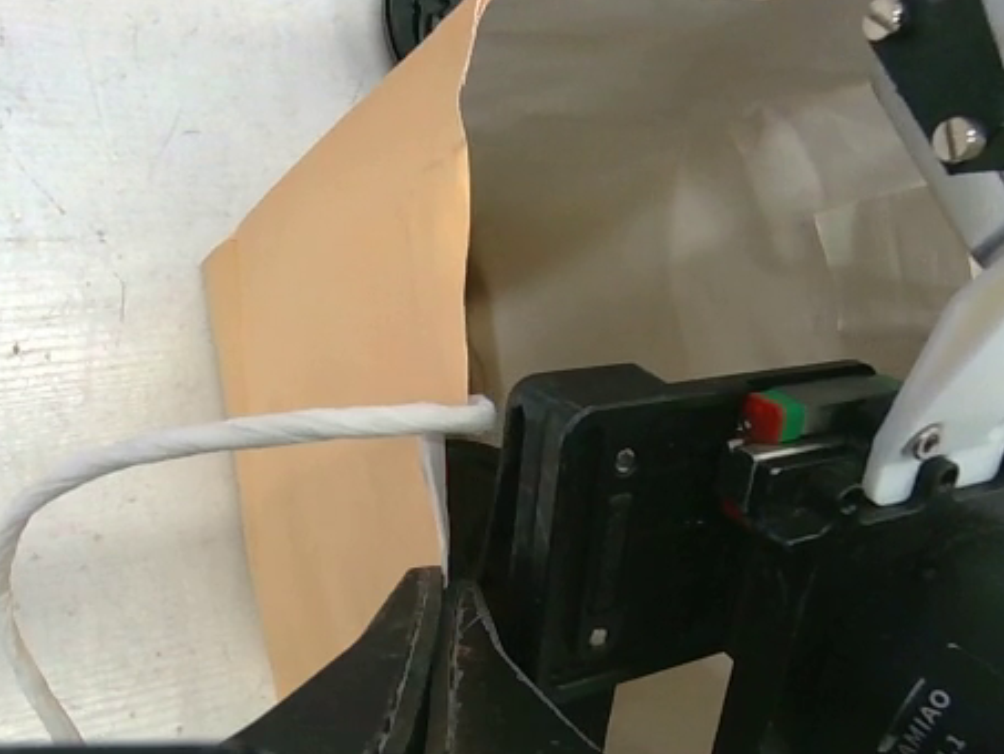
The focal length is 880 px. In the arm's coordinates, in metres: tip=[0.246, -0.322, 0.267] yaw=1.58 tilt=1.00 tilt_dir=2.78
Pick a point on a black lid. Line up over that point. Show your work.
Black lid: at (424, 7)
Spot straight below the gripper: (179, 539)
Gap right in the picture ≈ 0.100 m
Gap up in the picture ≈ 0.242 m
Picture right, in the arm's axes = (cos(yaw), sin(yaw)) = (cos(1.58), sin(1.58)) = (-0.009, 1.000)
Picture up, in the arm's axes = (-sin(yaw), cos(yaw)) = (-1.000, -0.009)
Move = gap right × picture right + gap up × picture up = 0.100 × (-0.009, 1.000) + 0.242 × (-1.000, -0.009) = (-0.243, 0.098) m
Goal = tip + move = (0.246, -0.322) + (-0.243, 0.098) = (0.003, -0.224) m
Length of the move = √((-0.243)² + 0.098²) = 0.262 m
Lined up before moving (within 0.02 m)? 0.262 ≥ 0.02, so no
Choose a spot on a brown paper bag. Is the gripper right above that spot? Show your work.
Brown paper bag: at (612, 171)
Spot straight below the gripper: (179, 539)
Gap right in the picture ≈ 0.092 m
Gap up in the picture ≈ 0.114 m
Picture right, in the arm's axes = (cos(yaw), sin(yaw)) = (cos(1.58), sin(1.58)) = (-0.009, 1.000)
Picture up, in the arm's axes = (-sin(yaw), cos(yaw)) = (-1.000, -0.009)
Move = gap right × picture right + gap up × picture up = 0.092 × (-0.009, 1.000) + 0.114 × (-1.000, -0.009) = (-0.115, 0.091) m
Goal = tip + move = (0.246, -0.322) + (-0.115, 0.091) = (0.131, -0.231) m
Length of the move = √((-0.115)² + 0.091²) = 0.147 m
Lined up (within 0.02 m)? 0.147 ≥ 0.02, so no
